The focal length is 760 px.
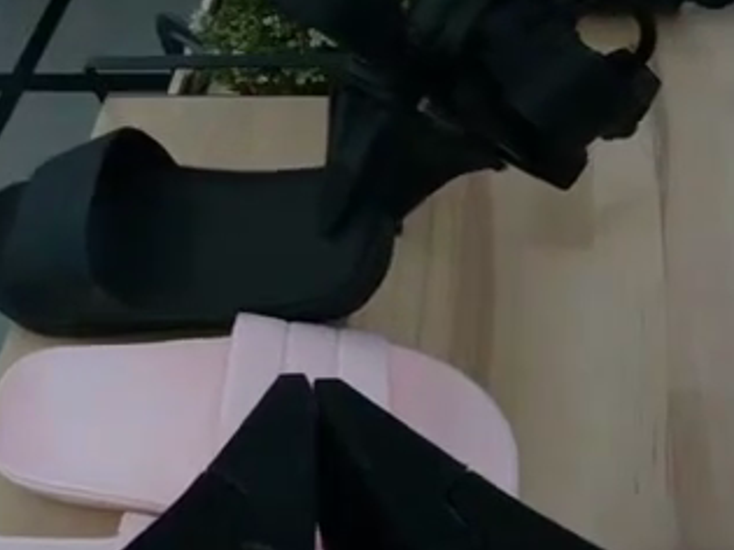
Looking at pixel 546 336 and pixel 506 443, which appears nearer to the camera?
pixel 506 443

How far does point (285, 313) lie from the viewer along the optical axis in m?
0.379

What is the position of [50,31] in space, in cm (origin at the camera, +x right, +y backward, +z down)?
(-99.3, -224.9, -76.8)

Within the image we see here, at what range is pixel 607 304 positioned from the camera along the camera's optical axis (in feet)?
1.862

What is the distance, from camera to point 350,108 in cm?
34.5

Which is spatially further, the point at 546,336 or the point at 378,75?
the point at 546,336

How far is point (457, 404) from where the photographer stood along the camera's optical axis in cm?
34.6

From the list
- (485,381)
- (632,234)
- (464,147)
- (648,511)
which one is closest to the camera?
(464,147)

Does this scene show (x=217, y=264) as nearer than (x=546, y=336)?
Yes

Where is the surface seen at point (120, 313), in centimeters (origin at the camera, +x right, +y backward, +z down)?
(-12.7, -37.2, 2.0)

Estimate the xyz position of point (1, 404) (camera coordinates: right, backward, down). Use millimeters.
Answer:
(-183, -353, 65)

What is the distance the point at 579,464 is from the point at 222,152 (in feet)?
0.993

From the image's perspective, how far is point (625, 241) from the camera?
23.41 inches

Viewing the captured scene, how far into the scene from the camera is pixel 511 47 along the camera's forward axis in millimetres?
322

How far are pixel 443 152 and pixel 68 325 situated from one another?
0.211 metres

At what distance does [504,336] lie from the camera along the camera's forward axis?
1.833 feet

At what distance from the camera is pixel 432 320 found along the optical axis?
57.0 centimetres

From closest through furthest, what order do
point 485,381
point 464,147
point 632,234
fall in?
point 464,147 < point 485,381 < point 632,234

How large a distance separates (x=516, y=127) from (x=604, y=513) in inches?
10.47

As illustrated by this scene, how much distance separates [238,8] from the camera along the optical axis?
507 mm

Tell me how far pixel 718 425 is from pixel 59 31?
2.266 m

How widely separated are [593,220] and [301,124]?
0.251m

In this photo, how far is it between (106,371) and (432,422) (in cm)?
16.2
